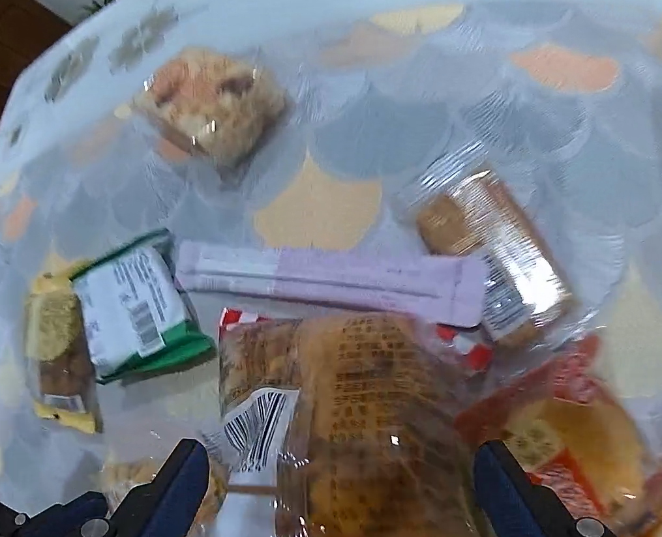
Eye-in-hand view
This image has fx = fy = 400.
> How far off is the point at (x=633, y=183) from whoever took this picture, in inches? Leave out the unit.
4.8
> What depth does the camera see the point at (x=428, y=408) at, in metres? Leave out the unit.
0.098
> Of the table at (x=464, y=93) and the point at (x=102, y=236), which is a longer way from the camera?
point at (x=102, y=236)
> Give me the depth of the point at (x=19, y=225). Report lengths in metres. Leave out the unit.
0.251
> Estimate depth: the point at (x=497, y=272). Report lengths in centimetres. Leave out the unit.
12.4
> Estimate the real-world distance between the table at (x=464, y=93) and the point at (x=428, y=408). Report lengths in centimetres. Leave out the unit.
13.1
